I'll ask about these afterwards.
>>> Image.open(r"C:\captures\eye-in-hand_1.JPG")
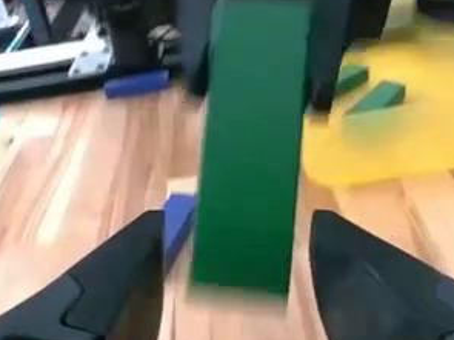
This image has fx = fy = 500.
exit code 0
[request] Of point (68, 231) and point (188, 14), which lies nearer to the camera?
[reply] Point (188, 14).
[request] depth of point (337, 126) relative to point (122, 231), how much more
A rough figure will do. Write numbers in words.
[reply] Two hundred sixty-two millimetres.
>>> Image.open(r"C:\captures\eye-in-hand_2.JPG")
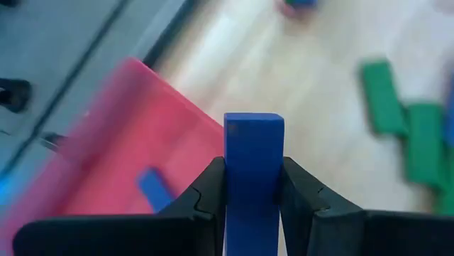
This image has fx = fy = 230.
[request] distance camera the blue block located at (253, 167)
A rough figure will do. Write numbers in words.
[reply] Ninety-seven millimetres.
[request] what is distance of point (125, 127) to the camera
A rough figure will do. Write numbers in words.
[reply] Three hundred three millimetres.
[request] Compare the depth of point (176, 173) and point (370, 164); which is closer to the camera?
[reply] Point (370, 164).
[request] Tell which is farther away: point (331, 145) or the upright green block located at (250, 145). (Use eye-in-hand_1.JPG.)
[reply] Point (331, 145).
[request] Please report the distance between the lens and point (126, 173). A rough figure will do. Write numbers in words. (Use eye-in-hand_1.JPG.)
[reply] Four hundred forty-seven millimetres.
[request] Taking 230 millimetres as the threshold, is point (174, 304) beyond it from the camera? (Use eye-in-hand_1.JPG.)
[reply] Yep.
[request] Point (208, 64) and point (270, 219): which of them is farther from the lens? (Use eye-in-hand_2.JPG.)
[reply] Point (208, 64).
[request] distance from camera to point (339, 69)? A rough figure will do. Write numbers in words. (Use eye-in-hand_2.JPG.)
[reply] Two hundred forty-two millimetres.
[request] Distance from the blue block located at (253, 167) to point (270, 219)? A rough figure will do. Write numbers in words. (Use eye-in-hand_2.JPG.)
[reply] Twenty-five millimetres.
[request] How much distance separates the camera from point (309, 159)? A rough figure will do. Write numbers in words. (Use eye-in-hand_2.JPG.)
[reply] Two hundred thirty-four millimetres.
